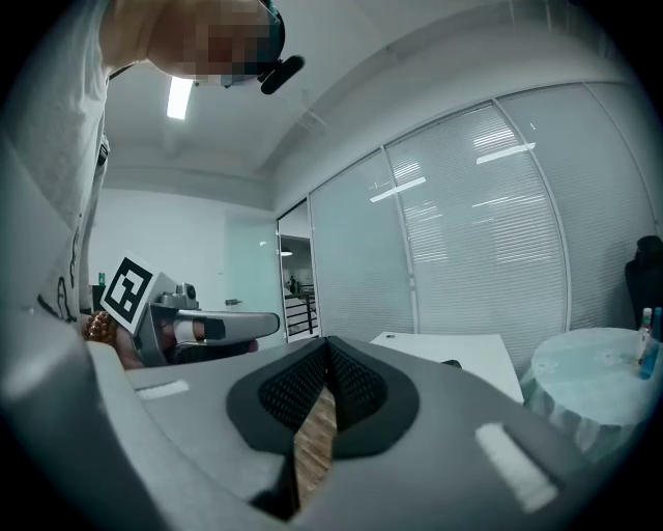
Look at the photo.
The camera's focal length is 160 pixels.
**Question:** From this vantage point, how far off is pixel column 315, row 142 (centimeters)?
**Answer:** Roughly 206.1 cm

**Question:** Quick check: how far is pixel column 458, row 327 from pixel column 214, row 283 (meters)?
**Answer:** Roughly 2.862 m

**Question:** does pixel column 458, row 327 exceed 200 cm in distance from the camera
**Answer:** No

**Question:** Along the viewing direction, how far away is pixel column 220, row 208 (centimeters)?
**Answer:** Roughly 217.6 cm

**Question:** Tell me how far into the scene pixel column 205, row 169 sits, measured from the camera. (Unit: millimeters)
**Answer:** Roughly 2026 mm

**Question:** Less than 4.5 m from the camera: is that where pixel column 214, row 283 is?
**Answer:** Yes

